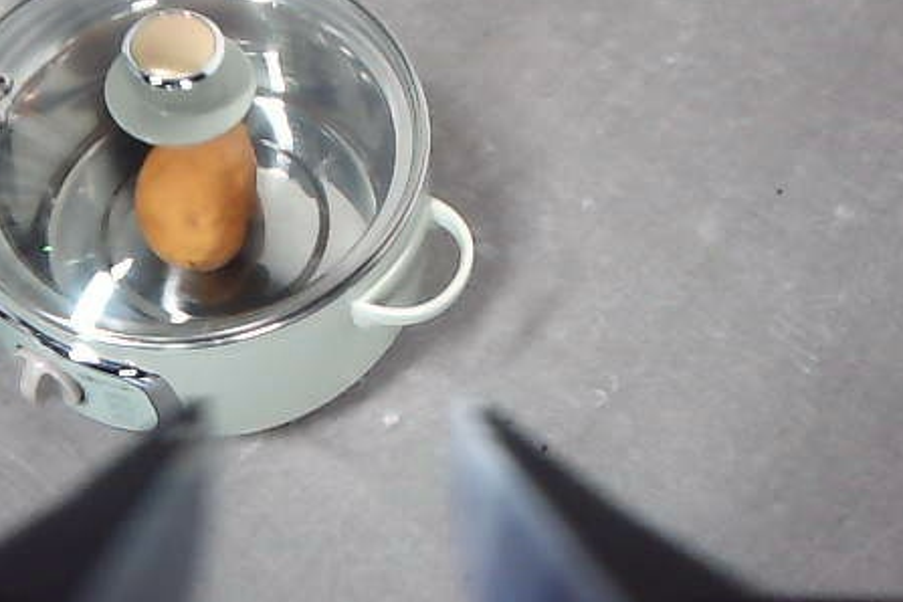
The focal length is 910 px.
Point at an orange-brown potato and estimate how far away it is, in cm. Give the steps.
Position in the image: (196, 196)
Endpoints: (136, 197), (255, 197)
Span in pixels = 255 − 136 = 119 px
Physical span ≈ 6.3 cm
Depth = focal length × physical span / span in pixels = 910 × 6.3 / 119 = 48.2 cm
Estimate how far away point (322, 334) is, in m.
0.427
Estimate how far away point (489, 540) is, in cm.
11.1
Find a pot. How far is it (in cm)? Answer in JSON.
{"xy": [112, 328], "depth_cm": 40.3}
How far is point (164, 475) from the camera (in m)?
0.101
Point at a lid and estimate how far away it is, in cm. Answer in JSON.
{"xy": [41, 164], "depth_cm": 51.2}
